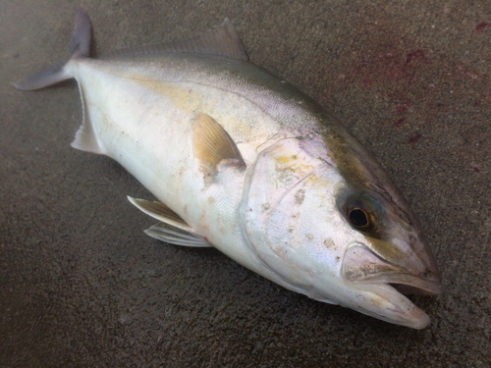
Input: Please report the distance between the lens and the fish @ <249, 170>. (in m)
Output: 0.226
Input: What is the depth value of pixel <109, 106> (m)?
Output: 0.308
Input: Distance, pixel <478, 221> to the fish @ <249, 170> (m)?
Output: 0.180
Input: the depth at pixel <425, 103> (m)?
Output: 0.294
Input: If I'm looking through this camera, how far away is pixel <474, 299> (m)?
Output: 0.247
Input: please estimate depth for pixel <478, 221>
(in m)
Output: 0.260
